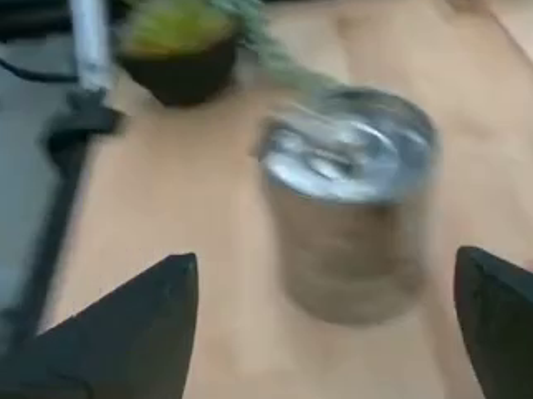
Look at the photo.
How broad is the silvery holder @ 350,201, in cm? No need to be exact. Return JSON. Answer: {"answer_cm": 7}
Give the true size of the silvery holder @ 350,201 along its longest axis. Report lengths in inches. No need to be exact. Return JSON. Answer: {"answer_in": 5}
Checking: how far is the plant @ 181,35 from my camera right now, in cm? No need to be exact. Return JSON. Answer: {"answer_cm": 37}
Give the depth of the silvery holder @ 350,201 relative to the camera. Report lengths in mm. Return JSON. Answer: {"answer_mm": 209}
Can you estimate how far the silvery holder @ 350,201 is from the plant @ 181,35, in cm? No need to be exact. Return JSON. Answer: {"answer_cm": 21}
